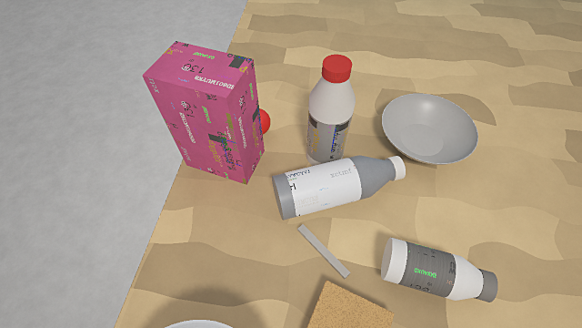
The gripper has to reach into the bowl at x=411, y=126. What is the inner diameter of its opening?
5 inches

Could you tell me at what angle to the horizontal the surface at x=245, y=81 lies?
90°

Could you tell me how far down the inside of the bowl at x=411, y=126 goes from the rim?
1 inch

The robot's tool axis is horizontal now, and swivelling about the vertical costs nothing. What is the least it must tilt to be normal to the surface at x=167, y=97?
0°

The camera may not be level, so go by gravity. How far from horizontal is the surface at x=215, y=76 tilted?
0°

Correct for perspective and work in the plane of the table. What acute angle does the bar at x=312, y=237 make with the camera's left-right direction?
48°

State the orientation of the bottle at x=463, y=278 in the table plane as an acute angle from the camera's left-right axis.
16°

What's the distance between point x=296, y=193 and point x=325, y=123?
3 inches

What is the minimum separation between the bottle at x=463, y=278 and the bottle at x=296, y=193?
2 inches

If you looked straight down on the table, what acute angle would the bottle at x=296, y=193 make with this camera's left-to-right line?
16°

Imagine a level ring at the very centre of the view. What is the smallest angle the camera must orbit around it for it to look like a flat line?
55°

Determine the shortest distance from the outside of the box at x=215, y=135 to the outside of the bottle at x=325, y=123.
2 inches

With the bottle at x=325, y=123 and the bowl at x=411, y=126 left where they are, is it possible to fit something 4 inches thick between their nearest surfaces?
no

